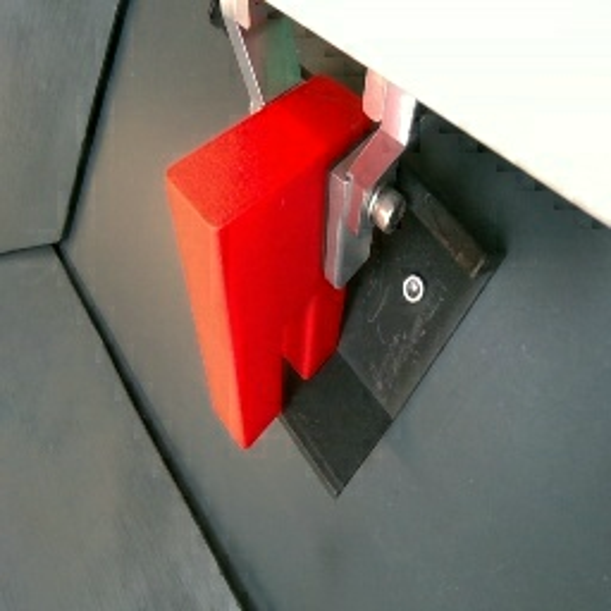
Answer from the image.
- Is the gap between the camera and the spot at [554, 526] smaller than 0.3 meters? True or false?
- true
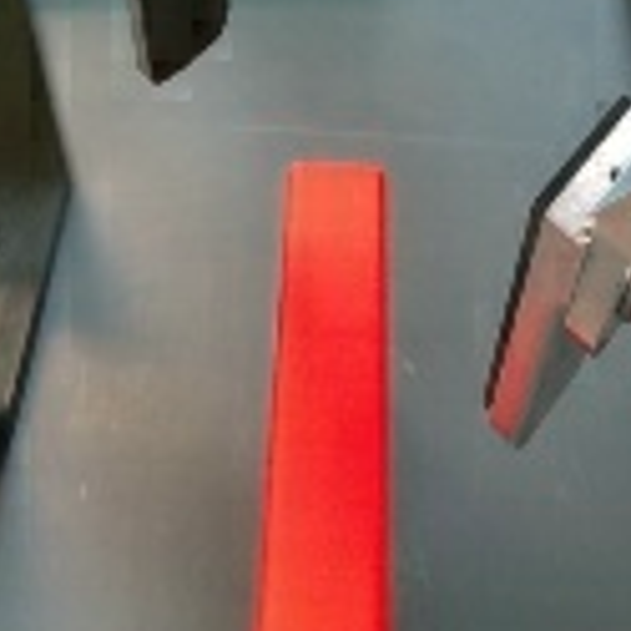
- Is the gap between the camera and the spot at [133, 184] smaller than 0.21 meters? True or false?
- false
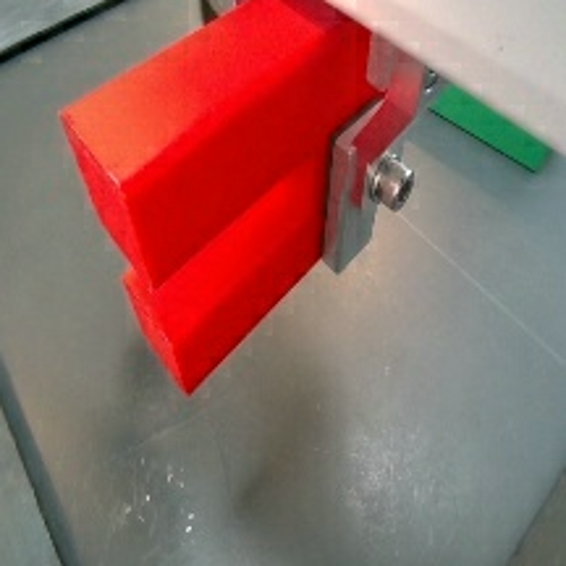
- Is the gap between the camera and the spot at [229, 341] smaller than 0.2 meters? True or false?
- true
